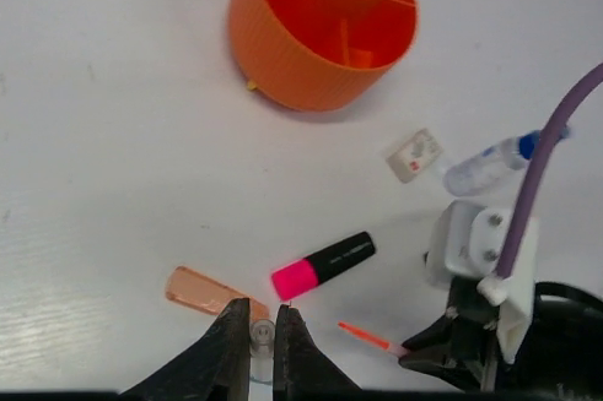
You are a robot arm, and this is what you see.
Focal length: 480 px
### In this image, is the pink-ended highlighter located at (296, 280) narrower than 1 cm? Answer in JSON.
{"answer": false}

### gripper aperture needed for the white eraser located at (421, 148) (cm)? Answer in JSON.
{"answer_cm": 3.0}

### what is distance between the white eraser located at (421, 148) and the blue-capped bottle located at (475, 175)
(Unit: cm) Answer in JSON.
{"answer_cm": 5.8}

### As seen in the photo, which lies farther from the camera: the white eraser located at (421, 148) or the pink-ended highlighter located at (296, 280)? Answer in JSON.
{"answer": "white eraser"}

